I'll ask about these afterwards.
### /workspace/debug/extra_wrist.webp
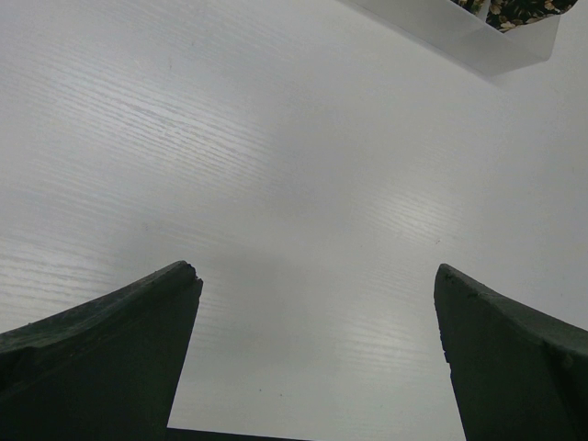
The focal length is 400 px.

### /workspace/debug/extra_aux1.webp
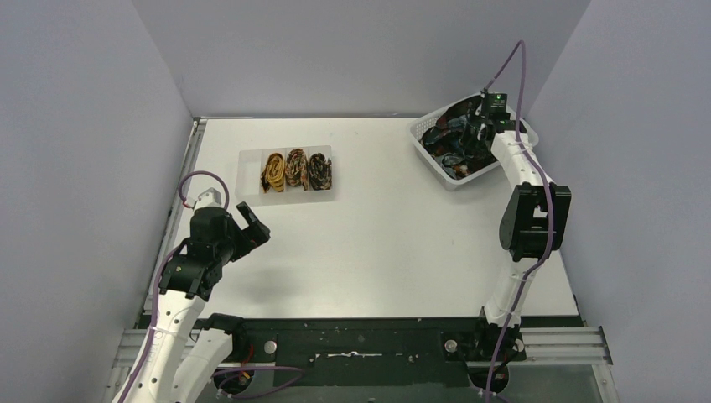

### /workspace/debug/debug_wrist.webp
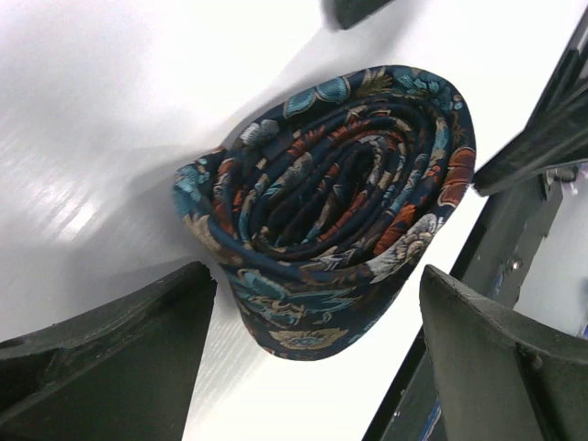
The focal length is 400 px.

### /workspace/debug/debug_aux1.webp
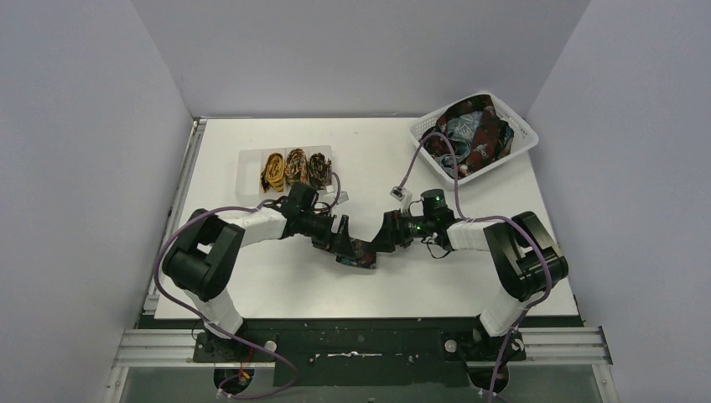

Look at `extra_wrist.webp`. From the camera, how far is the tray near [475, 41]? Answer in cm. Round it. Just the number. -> 31
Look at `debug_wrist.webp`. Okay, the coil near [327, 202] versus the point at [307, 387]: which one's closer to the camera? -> coil near [327, 202]
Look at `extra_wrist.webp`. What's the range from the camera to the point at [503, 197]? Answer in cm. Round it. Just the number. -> 37
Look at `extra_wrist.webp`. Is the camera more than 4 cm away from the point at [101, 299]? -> Yep
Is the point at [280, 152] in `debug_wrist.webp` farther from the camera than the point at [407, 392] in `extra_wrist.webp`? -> Nope
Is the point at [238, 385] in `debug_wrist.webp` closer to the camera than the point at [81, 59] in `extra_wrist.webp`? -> Yep
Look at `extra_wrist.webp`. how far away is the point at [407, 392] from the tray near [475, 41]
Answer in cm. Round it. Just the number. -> 31
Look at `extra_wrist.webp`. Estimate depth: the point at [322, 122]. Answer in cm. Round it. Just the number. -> 31
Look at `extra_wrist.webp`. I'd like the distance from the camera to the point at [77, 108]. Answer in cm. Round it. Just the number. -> 25
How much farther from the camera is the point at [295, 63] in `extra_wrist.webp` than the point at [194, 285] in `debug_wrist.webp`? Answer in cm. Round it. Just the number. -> 16
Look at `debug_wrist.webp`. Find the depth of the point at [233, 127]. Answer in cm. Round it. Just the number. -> 15
